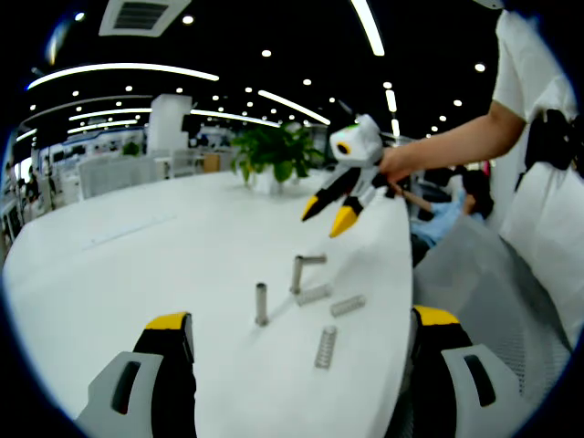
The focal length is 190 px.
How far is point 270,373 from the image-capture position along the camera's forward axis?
144 mm

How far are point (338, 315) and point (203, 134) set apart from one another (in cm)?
623.9

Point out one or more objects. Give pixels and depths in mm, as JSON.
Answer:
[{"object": "pins", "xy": [261, 305], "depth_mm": 191}]

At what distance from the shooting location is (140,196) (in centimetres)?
59.2

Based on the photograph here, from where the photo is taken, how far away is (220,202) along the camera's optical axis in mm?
616

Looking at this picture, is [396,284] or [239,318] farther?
[396,284]

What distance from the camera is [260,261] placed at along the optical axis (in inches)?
12.98

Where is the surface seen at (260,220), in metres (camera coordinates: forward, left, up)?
(0.505, 0.099, 0.008)

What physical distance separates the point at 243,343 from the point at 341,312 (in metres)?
0.132

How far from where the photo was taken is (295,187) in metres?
0.975

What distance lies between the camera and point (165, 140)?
13.382ft

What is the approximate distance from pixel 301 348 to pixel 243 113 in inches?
267.38

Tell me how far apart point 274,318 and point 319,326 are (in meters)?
0.057

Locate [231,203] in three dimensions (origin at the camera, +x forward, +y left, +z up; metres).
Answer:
(0.609, 0.220, 0.064)

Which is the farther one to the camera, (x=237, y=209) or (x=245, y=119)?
(x=245, y=119)

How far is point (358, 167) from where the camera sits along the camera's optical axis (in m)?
0.331

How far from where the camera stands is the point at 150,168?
824 millimetres

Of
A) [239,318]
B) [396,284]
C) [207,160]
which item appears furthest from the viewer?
[207,160]
